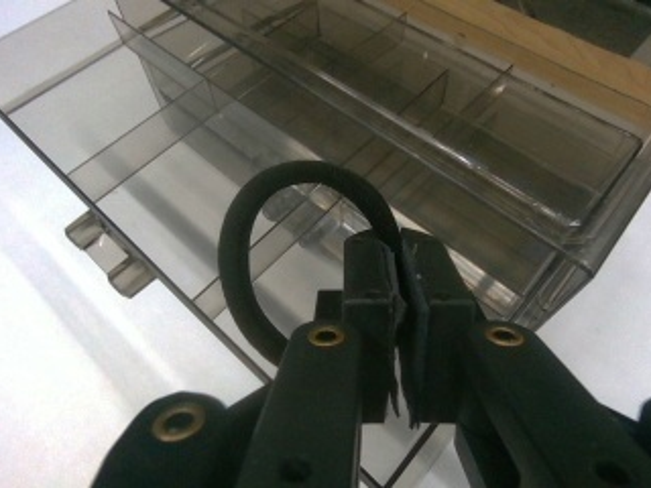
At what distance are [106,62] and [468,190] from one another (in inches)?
7.24

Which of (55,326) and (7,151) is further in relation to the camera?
(7,151)

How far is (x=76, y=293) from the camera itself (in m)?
0.23

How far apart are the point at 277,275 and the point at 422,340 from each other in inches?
6.21

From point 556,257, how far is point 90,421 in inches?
7.73

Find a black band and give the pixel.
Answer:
[255, 253]

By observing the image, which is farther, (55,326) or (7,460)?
(55,326)

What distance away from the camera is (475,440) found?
0.07 metres

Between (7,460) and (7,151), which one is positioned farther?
(7,151)

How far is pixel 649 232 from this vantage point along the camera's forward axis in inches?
9.21

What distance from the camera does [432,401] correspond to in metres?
0.08

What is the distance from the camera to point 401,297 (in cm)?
9.0

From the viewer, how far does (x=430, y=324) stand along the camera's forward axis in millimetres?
75

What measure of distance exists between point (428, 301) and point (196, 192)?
0.689 feet

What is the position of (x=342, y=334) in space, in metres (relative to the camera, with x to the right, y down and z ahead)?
(0.003, 0.015, 0.072)

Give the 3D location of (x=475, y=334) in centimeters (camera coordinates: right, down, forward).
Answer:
(2.5, 1.5, 7.2)

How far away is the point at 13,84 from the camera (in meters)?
0.19

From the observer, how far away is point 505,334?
7.2cm
